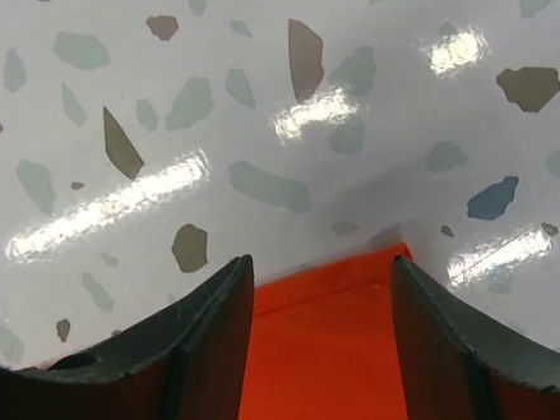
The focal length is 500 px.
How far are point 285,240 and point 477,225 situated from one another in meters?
0.068

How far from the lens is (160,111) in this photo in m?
0.183

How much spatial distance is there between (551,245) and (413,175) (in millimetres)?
54

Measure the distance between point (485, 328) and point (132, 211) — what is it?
0.142 metres

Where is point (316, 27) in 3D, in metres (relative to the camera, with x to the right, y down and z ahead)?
(0.012, -0.060, 0.165)

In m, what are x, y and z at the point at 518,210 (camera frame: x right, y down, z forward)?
(0.082, 0.000, 0.165)

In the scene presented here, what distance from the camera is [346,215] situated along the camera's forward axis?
17.7 centimetres

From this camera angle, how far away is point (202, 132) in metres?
0.181

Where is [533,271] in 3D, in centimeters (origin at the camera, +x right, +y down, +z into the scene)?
(8.9, 2.1, 16.8)

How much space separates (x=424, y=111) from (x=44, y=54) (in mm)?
136

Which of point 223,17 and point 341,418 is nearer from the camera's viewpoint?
point 223,17

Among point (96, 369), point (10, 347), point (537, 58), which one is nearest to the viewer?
point (96, 369)

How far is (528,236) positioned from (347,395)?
0.292ft

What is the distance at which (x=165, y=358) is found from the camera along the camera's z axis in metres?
0.077

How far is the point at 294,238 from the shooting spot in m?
0.183

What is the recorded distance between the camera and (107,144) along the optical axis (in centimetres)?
18.9

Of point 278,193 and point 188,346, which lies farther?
point 278,193

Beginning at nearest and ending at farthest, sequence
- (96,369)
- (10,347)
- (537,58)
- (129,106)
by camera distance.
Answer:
1. (96,369)
2. (537,58)
3. (129,106)
4. (10,347)

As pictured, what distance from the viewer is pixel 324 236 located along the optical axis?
0.592ft

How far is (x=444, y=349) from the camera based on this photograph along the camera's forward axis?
81 millimetres

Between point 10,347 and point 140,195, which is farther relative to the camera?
point 10,347

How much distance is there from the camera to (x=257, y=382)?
0.198 m

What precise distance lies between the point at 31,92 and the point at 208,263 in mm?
90
